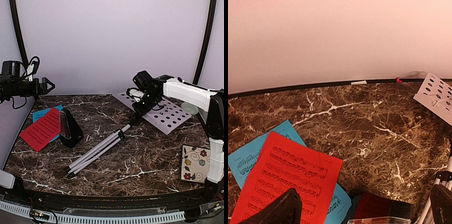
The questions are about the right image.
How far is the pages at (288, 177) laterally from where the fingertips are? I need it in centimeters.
18.2 left
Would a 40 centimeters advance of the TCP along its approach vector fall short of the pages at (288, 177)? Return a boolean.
false
